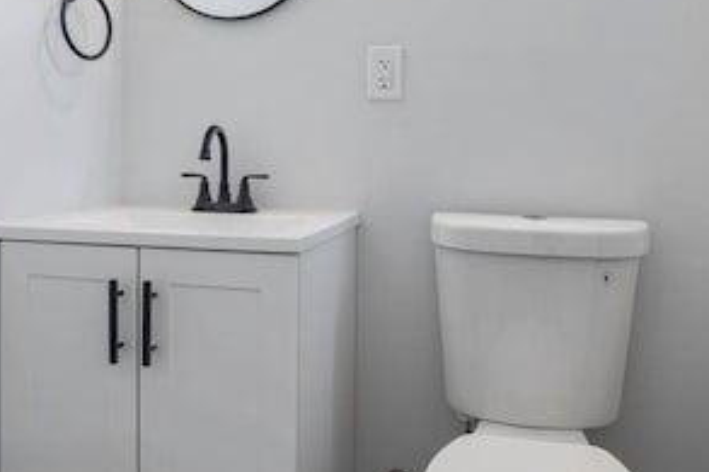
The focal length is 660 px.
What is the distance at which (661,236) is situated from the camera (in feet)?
4.87

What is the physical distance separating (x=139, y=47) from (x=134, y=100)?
14 cm

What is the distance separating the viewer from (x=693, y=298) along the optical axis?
1.49 metres

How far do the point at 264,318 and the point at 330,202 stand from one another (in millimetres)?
495

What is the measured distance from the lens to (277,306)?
1.18 meters

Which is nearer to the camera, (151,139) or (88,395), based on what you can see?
(88,395)

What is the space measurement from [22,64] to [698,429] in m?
1.65

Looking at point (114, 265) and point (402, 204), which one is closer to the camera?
point (114, 265)

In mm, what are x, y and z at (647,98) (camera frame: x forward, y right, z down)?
(1459, 644, -312)

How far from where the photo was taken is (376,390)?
64.4 inches

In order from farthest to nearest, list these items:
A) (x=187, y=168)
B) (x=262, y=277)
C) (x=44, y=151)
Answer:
(x=187, y=168), (x=44, y=151), (x=262, y=277)

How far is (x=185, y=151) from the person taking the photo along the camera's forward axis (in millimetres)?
1696

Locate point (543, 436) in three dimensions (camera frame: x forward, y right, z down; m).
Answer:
(1.35, 0.36, 0.38)

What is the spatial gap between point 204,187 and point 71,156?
1.04 ft

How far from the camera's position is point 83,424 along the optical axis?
129 centimetres

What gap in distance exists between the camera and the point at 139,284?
4.04 ft

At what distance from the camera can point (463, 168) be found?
1.55 meters

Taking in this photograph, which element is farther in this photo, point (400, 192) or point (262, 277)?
point (400, 192)

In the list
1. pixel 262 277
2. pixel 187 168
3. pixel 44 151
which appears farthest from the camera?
pixel 187 168

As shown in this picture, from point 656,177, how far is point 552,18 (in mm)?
425

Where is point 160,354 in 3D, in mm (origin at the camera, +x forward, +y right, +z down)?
(1236, -361, 212)

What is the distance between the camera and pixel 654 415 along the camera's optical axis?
1.54 metres

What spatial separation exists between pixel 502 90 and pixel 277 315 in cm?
75
